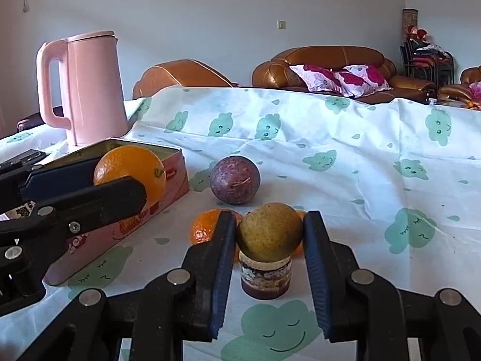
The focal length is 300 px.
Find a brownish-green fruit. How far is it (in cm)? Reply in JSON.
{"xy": [269, 234], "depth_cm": 11.0}
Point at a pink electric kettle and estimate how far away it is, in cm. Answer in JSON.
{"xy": [90, 77], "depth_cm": 47.9}
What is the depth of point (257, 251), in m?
0.111
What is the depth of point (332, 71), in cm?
301.2
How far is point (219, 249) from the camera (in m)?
0.092
